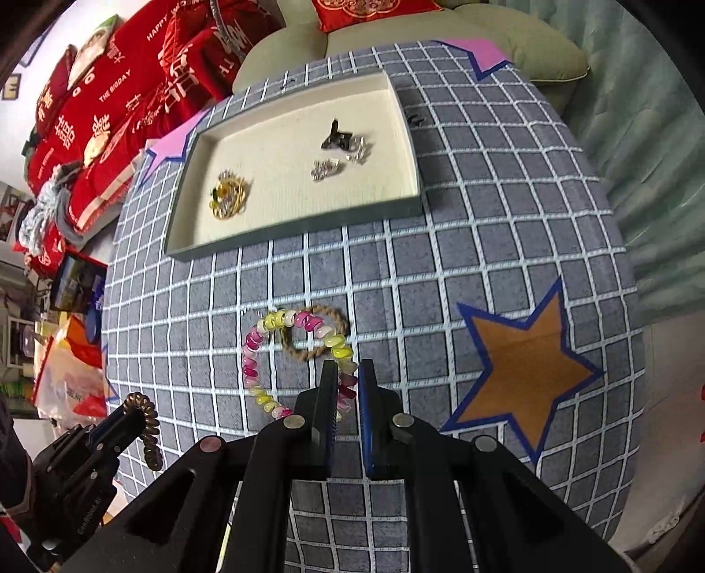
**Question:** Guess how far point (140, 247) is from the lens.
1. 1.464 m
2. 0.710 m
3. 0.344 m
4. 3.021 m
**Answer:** 3

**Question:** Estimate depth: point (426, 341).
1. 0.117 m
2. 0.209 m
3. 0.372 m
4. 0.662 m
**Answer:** 2

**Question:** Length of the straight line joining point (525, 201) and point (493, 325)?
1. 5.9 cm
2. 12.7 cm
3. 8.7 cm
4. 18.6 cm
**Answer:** 2

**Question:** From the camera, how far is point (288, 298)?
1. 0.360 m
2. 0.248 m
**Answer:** 2

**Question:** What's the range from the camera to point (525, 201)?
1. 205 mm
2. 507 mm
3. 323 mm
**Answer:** 1

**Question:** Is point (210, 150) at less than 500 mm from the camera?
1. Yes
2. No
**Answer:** 1

